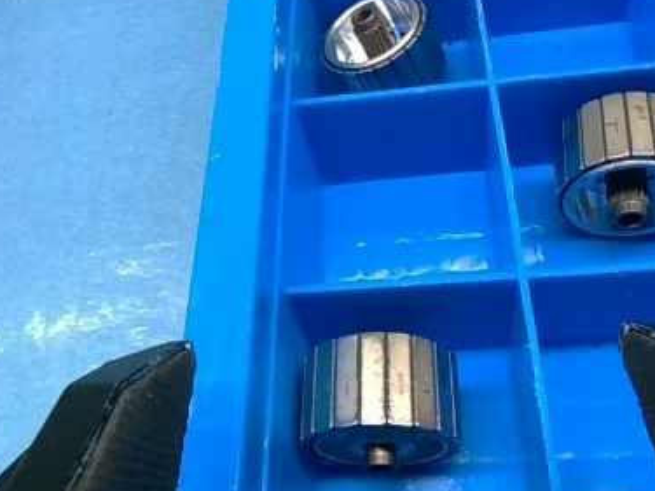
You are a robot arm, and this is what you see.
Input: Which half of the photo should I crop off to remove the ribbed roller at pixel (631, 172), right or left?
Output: Right
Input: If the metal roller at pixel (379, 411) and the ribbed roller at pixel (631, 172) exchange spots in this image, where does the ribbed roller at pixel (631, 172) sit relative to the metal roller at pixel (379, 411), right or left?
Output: Left
